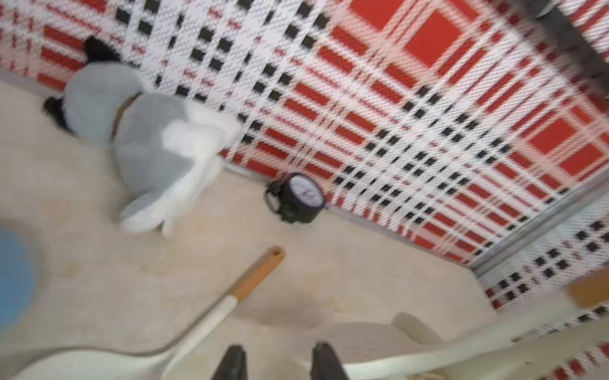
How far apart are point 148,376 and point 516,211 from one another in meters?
0.861

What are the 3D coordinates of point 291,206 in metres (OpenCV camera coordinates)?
(-0.025, 0.027, 0.573)

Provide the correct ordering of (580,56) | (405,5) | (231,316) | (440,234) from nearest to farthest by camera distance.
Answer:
(231,316) < (405,5) < (580,56) < (440,234)

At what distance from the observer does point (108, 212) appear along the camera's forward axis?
14.83 inches

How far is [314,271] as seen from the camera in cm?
53.3

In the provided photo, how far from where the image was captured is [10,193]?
12.67 inches

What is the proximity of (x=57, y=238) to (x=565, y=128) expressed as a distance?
2.852 ft

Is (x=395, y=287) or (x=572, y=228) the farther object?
(x=572, y=228)

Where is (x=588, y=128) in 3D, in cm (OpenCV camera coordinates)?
(55.8, -11.7, 68.8)

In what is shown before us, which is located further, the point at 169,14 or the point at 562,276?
the point at 562,276

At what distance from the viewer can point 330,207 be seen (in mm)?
688

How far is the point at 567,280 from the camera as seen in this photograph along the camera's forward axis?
79.6cm

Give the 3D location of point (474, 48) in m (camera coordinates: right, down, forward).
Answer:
(0.273, -0.217, 0.544)

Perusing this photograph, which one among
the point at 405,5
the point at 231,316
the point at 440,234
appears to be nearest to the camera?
the point at 231,316

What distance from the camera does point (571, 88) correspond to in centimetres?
61.9

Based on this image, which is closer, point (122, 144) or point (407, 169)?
point (122, 144)

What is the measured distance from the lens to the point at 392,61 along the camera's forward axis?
0.542 m

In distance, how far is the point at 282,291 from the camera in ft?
1.527

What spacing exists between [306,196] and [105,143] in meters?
0.336

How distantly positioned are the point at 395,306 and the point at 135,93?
20.90 inches

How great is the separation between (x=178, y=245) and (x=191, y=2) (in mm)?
315

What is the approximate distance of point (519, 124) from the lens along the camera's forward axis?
0.666 metres

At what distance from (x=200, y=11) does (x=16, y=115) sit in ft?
0.898
